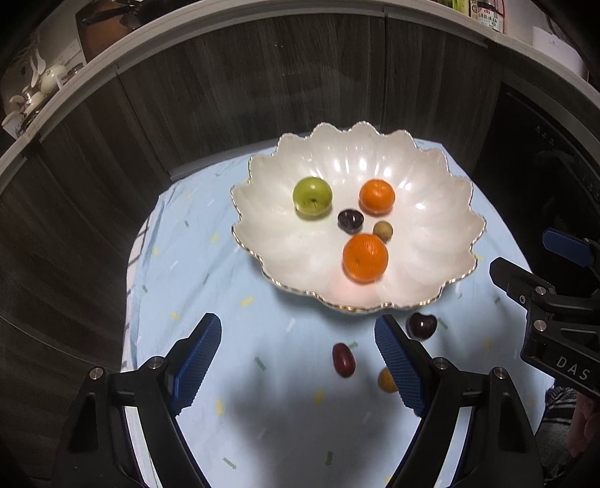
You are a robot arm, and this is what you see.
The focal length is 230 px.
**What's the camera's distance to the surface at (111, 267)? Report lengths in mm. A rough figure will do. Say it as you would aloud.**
Six hundred fifty-five millimetres.

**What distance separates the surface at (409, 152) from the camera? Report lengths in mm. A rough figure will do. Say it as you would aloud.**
Two hundred eighty-two millimetres.

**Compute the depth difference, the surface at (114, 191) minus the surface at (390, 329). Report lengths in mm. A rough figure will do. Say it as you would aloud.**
Four hundred ten millimetres.

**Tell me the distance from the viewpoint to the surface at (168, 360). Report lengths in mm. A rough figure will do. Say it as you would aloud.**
Seventy-one millimetres.

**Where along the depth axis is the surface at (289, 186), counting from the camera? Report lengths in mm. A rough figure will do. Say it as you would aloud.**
Three hundred six millimetres.

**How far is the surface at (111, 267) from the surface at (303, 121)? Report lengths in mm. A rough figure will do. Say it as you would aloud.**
Eight hundred twelve millimetres.

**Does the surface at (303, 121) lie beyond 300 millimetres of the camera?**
Yes.

